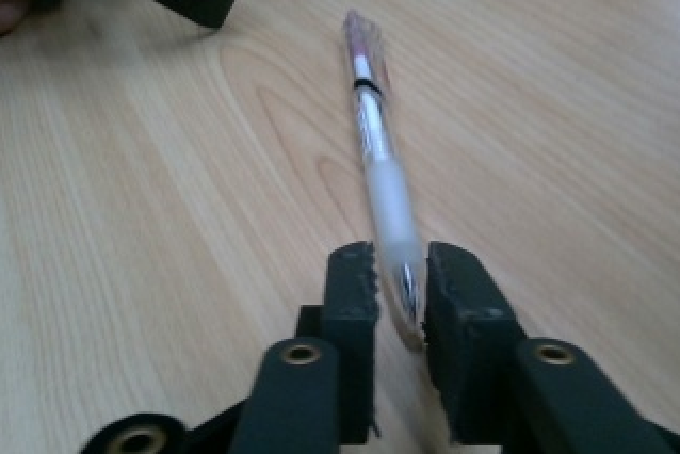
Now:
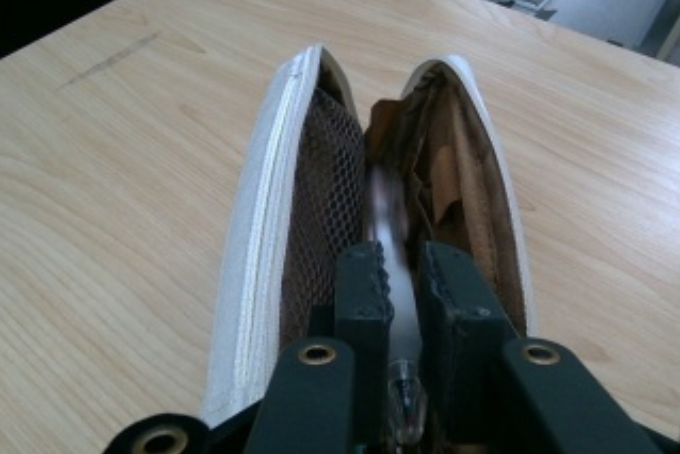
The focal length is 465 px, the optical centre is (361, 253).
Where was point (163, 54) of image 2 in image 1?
out of view
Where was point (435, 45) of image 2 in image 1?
out of view
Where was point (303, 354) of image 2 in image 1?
on the gripper
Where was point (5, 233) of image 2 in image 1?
out of view
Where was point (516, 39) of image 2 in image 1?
out of view
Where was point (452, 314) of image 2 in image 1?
on the gripper
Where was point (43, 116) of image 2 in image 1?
out of view
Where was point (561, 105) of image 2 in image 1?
out of view
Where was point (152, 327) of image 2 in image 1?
[583, 77]
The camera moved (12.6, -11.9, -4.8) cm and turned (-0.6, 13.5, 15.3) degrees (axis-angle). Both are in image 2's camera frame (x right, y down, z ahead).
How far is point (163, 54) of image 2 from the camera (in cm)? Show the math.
Same point in image 1: out of view, so can't triangulate
Depth by eye ≈ 36.2 cm
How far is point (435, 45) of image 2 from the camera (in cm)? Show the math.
Same point in image 1: out of view, so can't triangulate
Depth by eye ≈ 36.0 cm
